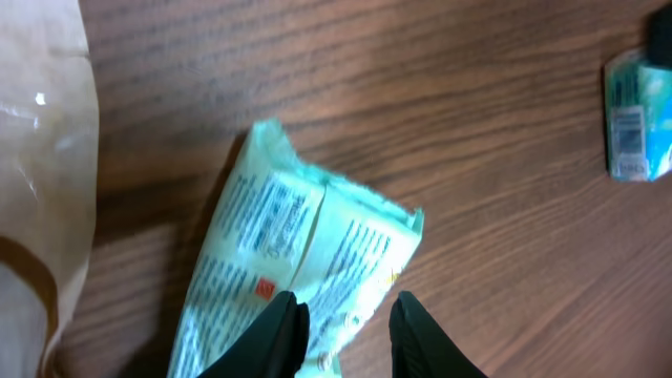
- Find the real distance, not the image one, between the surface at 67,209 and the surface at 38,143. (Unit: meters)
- I get 0.020m.
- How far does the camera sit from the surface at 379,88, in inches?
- Maybe 5.8in.
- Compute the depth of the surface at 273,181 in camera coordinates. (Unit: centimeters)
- 10.3cm from the camera.
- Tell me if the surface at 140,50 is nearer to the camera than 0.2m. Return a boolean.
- true
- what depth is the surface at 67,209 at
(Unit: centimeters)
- Depth: 10.2cm.
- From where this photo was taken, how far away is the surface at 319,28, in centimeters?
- Its depth is about 13.3cm.
